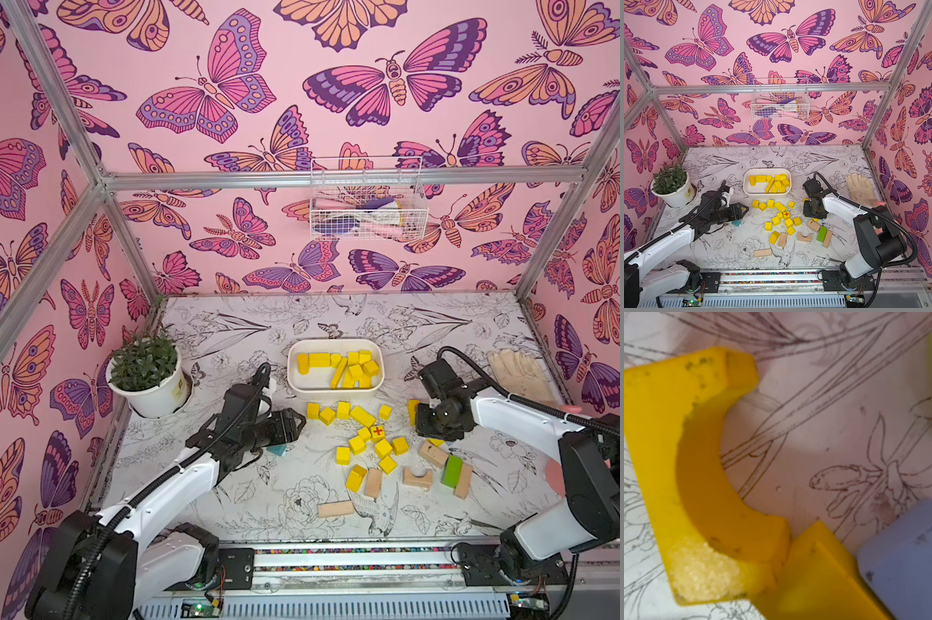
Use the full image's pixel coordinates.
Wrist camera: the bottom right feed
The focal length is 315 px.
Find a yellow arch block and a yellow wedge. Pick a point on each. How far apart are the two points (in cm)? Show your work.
Yellow arch block: pixel (695, 479), depth ≈ 8.4 cm
Yellow wedge: pixel (845, 614), depth ≈ 9.5 cm
Gap across the image ≈ 5.6 cm
Depth gap = 9.5 - 8.4 = 1.1 cm
Total distance = √(gap across the image² + depth gap²) = √(5.6² + 1.1²) = 5.7 cm
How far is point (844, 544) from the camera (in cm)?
10.6
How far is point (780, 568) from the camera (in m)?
0.086
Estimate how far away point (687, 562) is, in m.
0.080
